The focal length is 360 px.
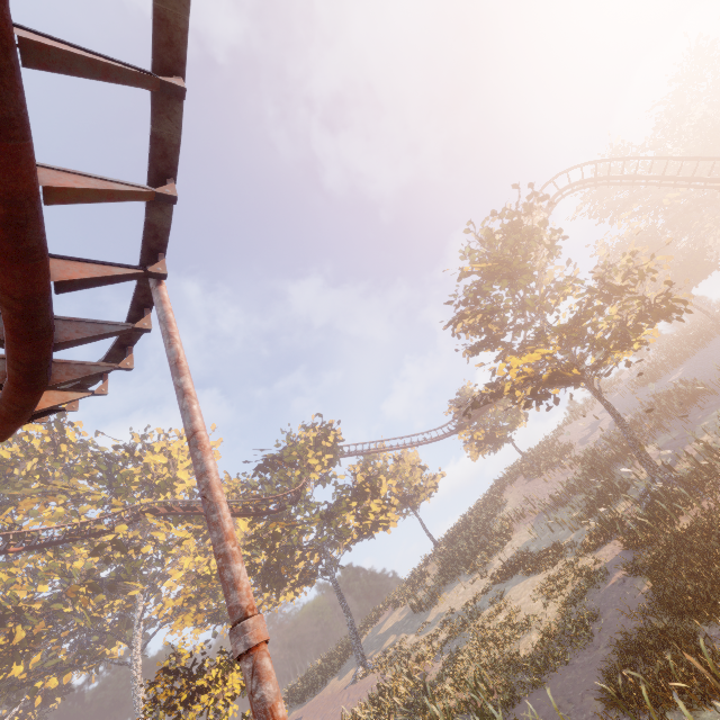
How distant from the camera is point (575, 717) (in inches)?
352

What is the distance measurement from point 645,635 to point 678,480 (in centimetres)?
1061

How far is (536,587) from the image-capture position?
18578mm

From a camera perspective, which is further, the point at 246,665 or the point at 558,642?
the point at 558,642

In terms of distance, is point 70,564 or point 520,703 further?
point 70,564

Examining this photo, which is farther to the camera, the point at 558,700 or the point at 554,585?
the point at 554,585

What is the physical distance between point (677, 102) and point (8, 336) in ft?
285

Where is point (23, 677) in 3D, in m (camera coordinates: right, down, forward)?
(-31.24, 29.46, 33.38)

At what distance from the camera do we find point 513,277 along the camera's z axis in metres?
19.3

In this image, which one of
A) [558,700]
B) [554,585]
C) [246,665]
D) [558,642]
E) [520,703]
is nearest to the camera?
[246,665]

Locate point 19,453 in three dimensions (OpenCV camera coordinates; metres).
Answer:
(-37.28, 10.29, 39.44)

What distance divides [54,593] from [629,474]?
46204 mm

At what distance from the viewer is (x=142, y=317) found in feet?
16.0

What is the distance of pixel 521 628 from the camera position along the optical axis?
50.8 feet

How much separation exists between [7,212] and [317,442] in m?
35.4

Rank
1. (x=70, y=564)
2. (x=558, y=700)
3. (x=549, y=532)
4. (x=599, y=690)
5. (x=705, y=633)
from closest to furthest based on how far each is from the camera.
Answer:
1. (x=705, y=633)
2. (x=599, y=690)
3. (x=558, y=700)
4. (x=549, y=532)
5. (x=70, y=564)

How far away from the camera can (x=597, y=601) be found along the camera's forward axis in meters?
13.2

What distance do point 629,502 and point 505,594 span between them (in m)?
8.58

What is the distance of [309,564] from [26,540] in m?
23.3

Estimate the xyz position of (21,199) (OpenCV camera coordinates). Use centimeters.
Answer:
(-234, -111, 250)

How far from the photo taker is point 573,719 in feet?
29.2

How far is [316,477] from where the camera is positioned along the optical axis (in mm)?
35219

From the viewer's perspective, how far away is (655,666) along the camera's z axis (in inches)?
341
